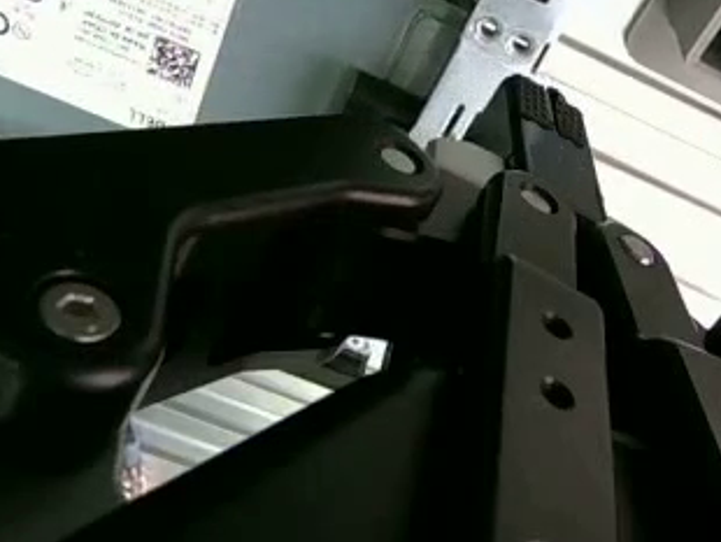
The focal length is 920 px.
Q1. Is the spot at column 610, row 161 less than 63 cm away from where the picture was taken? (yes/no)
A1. yes

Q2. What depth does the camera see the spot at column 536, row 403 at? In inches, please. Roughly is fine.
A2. approximately 3 in

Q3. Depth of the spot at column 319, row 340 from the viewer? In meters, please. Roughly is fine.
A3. approximately 0.11 m

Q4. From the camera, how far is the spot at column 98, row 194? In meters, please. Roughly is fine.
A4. approximately 0.09 m

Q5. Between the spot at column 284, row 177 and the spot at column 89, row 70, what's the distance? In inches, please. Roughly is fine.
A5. approximately 5 in

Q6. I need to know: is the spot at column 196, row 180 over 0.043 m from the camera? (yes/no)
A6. yes

